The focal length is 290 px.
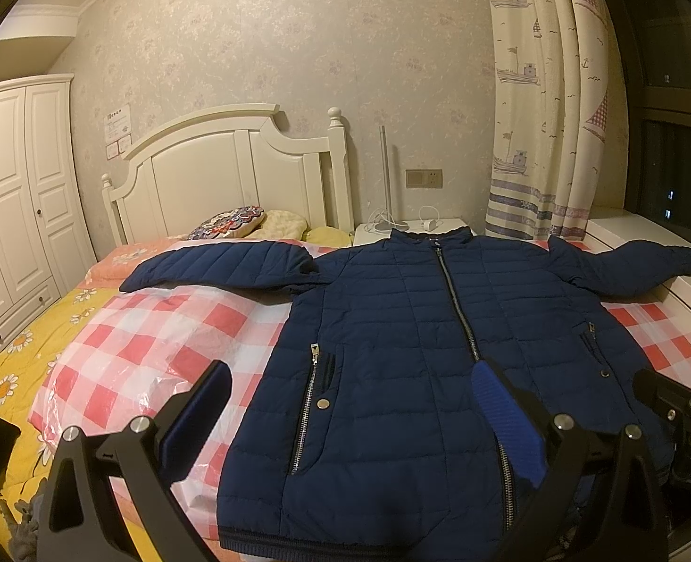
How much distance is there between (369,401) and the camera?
11.04 inches

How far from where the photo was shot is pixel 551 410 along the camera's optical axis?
0.217m

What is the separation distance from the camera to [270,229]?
114.6 centimetres

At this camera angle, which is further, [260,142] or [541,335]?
[260,142]

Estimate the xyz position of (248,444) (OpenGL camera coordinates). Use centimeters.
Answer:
(-9.6, -16.0, -24.3)

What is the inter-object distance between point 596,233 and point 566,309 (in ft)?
1.450

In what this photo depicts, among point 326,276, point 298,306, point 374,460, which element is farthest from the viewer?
point 326,276

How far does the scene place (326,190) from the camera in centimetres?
131.2

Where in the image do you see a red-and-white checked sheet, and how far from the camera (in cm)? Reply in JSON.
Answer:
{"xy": [164, 338], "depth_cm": 36.3}

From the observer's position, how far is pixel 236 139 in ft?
3.934

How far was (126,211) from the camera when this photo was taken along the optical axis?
1415mm

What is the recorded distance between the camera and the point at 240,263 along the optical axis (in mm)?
532

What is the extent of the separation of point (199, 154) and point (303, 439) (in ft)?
4.737

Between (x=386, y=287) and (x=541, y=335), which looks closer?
(x=541, y=335)

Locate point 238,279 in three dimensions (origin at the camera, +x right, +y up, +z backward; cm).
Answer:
(-18.9, 0.2, -49.0)

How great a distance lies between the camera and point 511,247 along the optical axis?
56.6cm

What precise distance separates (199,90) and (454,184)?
4.525ft

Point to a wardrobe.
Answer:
(18,196)

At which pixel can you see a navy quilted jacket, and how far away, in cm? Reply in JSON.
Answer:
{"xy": [414, 347], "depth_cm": 34.2}

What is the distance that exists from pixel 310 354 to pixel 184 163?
139.1 cm

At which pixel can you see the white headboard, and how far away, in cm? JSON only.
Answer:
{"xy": [221, 177], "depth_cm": 129.4}
